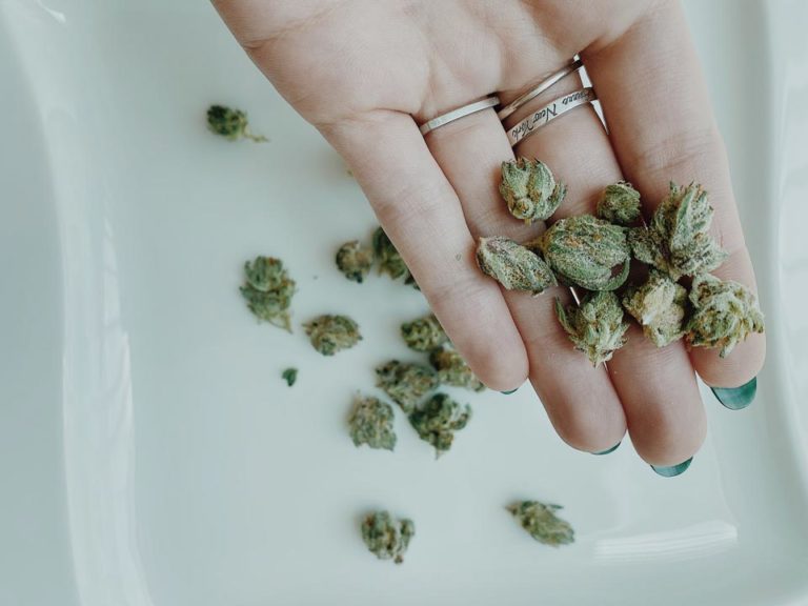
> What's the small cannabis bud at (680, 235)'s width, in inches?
0.7in
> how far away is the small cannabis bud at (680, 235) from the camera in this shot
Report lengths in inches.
7.2in
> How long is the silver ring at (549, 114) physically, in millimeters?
20mm
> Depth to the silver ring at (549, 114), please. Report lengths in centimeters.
20.4cm
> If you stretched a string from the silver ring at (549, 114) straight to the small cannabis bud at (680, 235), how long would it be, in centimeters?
3.8cm
